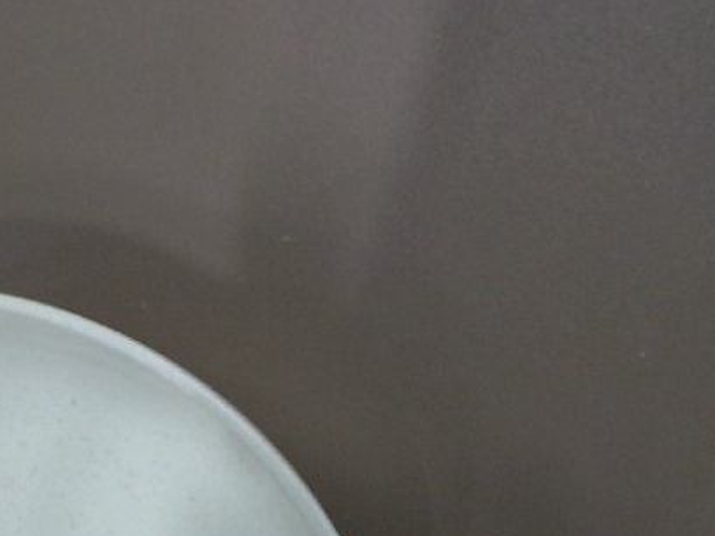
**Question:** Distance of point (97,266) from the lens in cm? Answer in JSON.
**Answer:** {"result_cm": 20.3}

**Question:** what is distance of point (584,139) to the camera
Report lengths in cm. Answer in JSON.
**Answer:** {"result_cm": 17.6}

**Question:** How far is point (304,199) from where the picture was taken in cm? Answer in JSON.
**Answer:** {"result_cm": 19.1}

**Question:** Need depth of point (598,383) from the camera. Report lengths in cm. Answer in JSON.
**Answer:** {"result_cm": 18.2}

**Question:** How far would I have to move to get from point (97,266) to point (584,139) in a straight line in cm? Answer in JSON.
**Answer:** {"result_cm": 12.0}

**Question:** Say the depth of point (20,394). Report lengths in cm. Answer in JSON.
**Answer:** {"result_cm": 20.6}

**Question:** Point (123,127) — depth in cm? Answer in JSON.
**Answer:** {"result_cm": 19.7}

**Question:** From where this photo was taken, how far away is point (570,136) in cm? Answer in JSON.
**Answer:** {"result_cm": 17.7}

